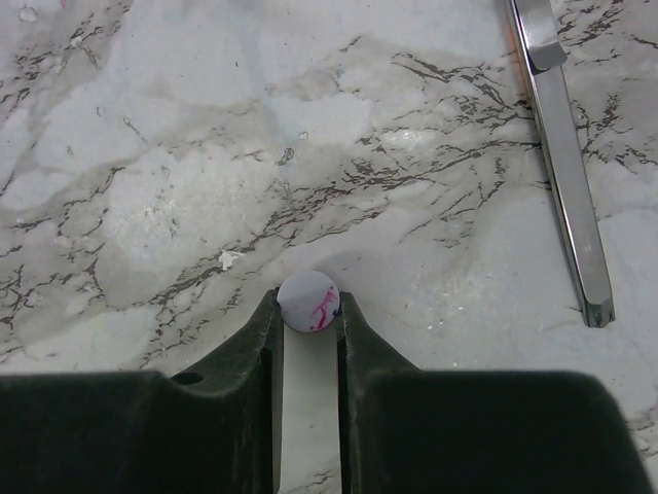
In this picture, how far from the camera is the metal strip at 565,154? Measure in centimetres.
13.8 cm
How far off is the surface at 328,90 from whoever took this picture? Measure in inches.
5.5 in
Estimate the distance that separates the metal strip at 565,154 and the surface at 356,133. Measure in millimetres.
73 mm
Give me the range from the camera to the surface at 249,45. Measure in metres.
0.139 m
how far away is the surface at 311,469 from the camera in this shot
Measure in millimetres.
165 mm
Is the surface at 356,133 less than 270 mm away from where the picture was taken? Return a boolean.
true
